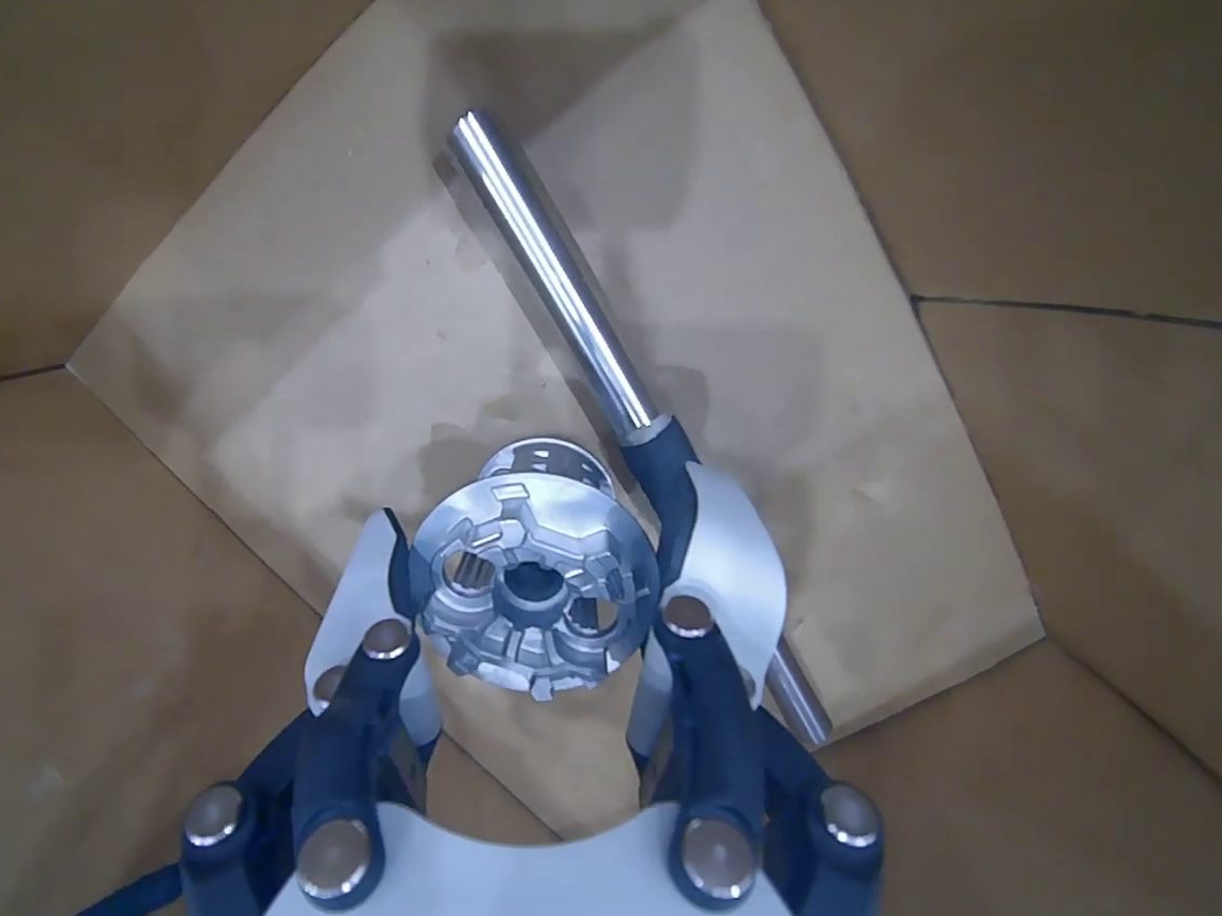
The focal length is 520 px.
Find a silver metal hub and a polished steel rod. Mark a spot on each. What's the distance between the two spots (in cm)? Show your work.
Silver metal hub: at (536, 582), depth ≈ 12.3 cm
Polished steel rod: at (547, 271), depth ≈ 13.1 cm
Gap in the image plane ≈ 7.8 cm
Depth gap = 13.1 - 12.3 = 0.8 cm
Total distance = √(gap in the image plane² + depth gap²) = √(7.8² + 0.8²) = 7.8 cm
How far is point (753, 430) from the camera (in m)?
0.158
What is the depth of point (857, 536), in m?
0.171
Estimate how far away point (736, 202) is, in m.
0.133
